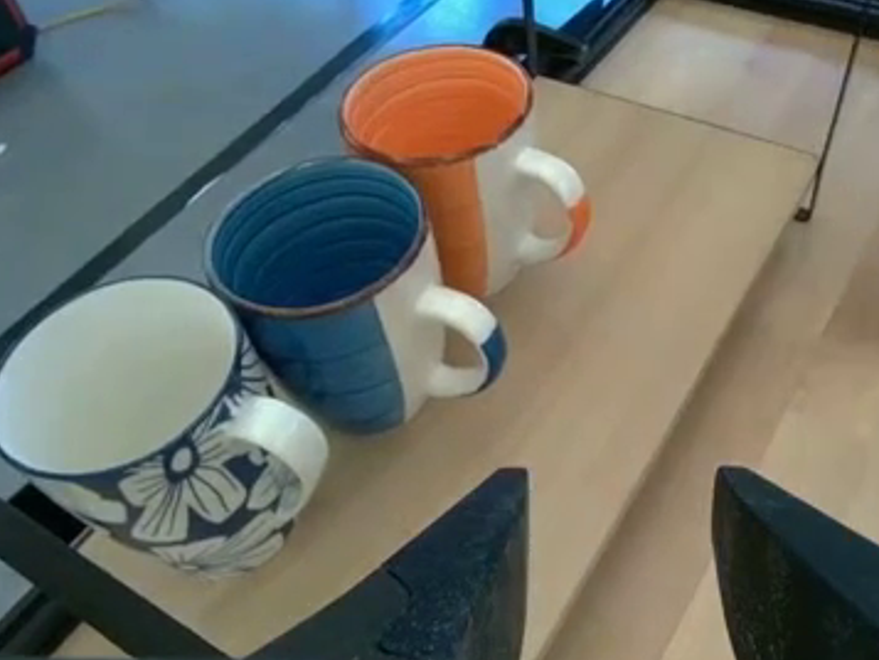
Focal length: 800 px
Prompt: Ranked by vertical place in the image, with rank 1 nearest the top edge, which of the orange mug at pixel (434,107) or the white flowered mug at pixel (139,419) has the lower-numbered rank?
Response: the orange mug

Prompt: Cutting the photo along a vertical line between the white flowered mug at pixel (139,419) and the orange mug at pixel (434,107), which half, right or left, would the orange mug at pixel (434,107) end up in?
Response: right

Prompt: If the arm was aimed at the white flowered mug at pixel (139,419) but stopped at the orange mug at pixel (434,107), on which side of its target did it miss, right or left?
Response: right

